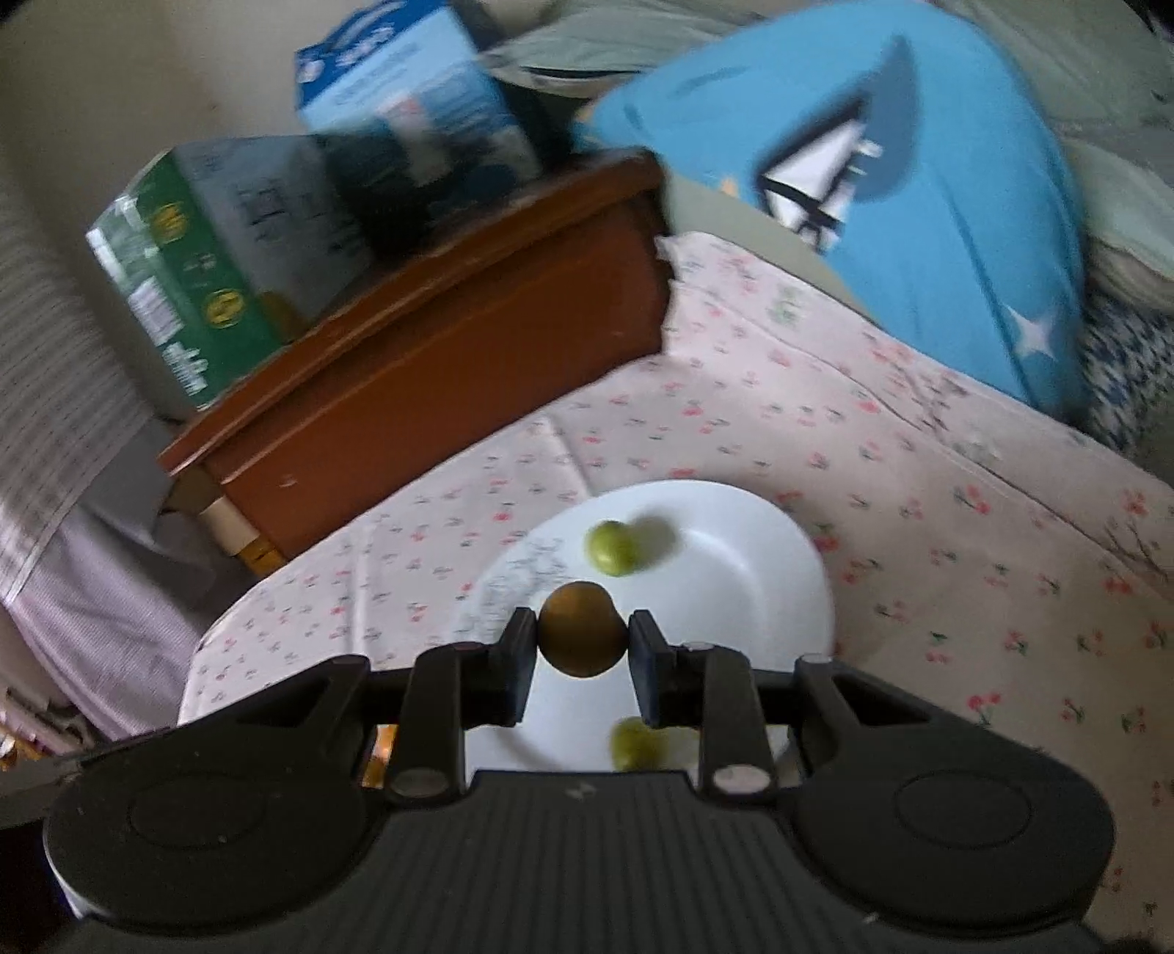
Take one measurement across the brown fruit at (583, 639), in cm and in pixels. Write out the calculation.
Real size ≈ 2.5 cm
Edges: (556, 590), (601, 672)
Size in pixels = √((601 - 556)² + (672 - 590)²) = 94 px
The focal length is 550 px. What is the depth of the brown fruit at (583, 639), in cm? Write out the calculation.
Distance = focal length · real size / size in pixels = 550 · 2.5 / 94 = 14.6 cm
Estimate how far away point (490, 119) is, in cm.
47.5
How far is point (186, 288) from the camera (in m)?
0.32
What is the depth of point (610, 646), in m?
0.14
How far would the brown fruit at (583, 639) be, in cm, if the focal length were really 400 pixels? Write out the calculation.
Distance = focal length · real size / size in pixels = 400 · 2.5 / 94 = 10.6 cm
